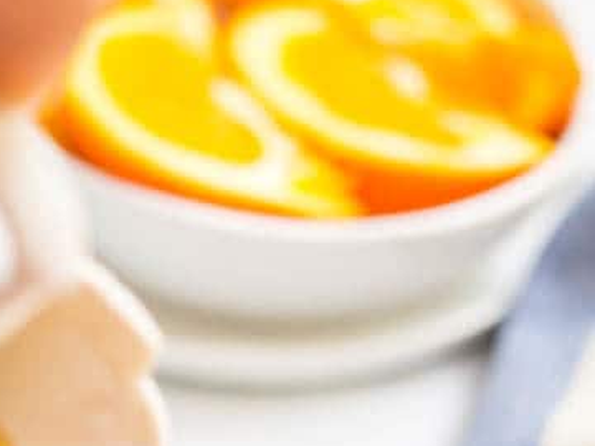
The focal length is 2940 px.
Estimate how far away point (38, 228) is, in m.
0.370
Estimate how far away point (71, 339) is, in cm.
40.6
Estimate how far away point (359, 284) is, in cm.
65.7
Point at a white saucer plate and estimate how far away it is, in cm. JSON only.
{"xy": [346, 337], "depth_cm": 67.4}
